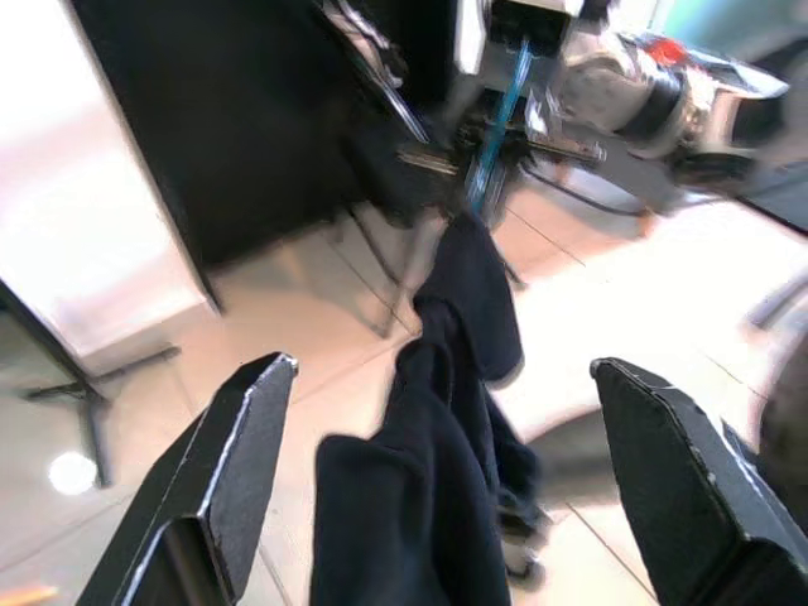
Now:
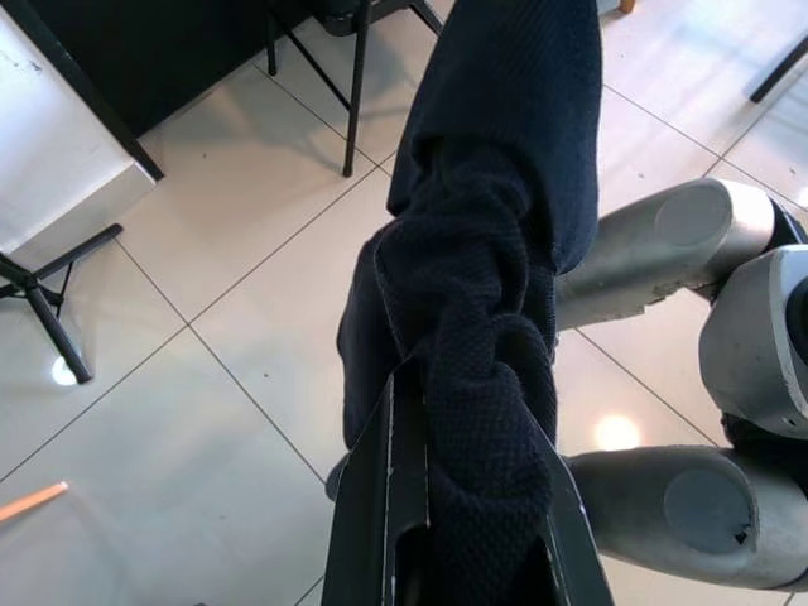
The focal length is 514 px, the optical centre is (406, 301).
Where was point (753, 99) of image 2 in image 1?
[757, 325]
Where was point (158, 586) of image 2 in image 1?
out of view
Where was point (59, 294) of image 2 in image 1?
[109, 401]
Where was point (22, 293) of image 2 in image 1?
[81, 393]
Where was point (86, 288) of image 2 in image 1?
[133, 399]
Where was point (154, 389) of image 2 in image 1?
hidden
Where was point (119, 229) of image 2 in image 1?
[177, 351]
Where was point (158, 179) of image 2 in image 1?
[222, 316]
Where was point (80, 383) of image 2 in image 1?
[101, 487]
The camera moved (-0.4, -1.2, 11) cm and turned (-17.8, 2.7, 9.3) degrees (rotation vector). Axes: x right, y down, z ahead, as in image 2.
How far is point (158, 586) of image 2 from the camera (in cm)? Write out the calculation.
In image 1: out of view, so can't triangulate
Depth ≈ 87.3 cm
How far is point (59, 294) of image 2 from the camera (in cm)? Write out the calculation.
In image 1: (109, 401)
Lens distortion: small
Without the rotation = (109, 401) rotated by (17.8, -2.7, -9.3) degrees = (91, 290)
Shift in x = 91 − 59 = 32 px
Pixels from centre = 91 − 406 = -315 px
Depth = (focal length × move right − pixels from centre × move ahead) ÷ shift = (514 × (-0.4) − (-315) × 11) ÷ 32 = (-205.6 − (-3465)) ÷ 32 = 3259.4 ÷ 32 = 101.9 cm
